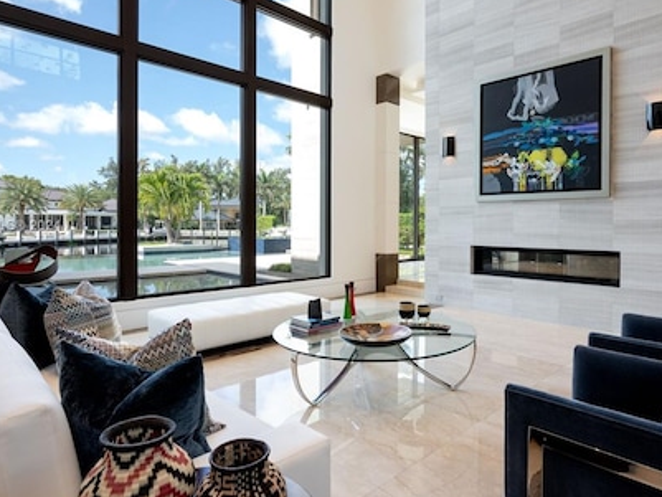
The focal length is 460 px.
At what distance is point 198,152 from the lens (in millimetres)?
5327

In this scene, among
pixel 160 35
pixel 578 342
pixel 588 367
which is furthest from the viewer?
pixel 160 35

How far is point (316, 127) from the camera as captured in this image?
652 cm

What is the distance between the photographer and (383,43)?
6.90m

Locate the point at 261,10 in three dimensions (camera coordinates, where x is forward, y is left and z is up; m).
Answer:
(5.76, 0.84, 2.99)

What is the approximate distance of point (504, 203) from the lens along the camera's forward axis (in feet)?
17.0

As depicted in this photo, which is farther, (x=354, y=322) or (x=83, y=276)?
(x=83, y=276)

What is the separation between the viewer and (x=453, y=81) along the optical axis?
5.65 m

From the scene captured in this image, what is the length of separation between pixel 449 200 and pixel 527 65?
1.81m

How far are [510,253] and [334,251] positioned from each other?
2.46 m

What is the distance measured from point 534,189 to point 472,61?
5.91 feet

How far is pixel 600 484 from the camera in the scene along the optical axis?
1.33 metres

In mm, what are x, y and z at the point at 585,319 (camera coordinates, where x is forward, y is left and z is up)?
(4588, -2666, -741)

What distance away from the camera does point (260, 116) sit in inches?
229

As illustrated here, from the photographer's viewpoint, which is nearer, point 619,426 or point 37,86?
point 619,426

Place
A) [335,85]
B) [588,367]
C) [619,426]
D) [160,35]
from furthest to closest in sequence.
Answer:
[335,85] > [160,35] > [588,367] > [619,426]

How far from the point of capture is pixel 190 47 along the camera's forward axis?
17.0ft

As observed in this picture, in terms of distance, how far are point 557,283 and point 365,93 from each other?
392cm

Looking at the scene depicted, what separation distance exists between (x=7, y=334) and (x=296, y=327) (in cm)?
167

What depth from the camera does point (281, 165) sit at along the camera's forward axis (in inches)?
242

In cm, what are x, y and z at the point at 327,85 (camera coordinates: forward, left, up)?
(647, 2, 233)

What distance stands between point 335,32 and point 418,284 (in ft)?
12.7
